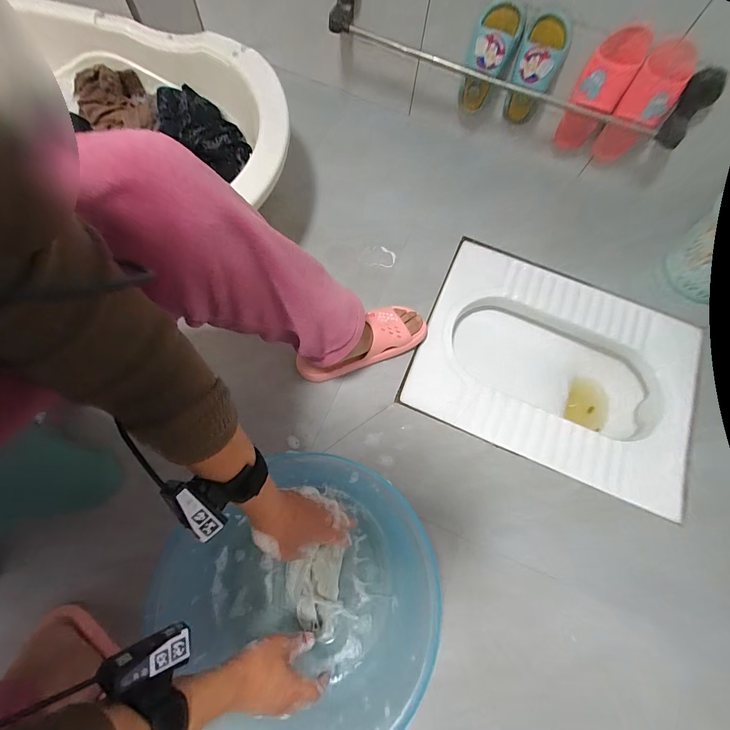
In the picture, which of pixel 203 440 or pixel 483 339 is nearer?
pixel 203 440

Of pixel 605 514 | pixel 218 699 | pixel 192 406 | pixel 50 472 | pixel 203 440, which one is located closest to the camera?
pixel 192 406

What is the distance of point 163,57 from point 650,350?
1198mm

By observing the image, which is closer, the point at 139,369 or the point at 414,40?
the point at 139,369

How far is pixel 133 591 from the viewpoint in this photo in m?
0.58

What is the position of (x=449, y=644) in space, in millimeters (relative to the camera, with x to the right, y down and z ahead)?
(134, 445, 566)

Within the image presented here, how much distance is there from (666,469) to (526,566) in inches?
13.88

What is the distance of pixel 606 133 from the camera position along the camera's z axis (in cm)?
74.5

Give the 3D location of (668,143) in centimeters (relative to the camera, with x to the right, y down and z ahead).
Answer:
(60.2, -44.0, 70.7)

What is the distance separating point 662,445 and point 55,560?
1.10 metres

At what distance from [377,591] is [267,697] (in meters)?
0.22

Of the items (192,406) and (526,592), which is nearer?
(192,406)

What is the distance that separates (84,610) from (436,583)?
1.779 ft

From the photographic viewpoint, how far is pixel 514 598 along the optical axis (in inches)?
23.02

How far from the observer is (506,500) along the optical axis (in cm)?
63.9

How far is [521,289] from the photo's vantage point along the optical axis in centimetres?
79.8

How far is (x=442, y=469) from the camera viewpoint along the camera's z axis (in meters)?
0.66

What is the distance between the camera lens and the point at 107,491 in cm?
57.5

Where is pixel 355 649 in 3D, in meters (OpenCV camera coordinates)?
(-0.014, 0.432, 0.540)

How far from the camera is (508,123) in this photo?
83.2cm

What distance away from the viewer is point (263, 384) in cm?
68.6

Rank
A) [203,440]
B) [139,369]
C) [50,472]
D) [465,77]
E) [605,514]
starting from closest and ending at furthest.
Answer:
1. [139,369]
2. [203,440]
3. [50,472]
4. [605,514]
5. [465,77]

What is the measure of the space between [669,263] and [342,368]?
2.467ft
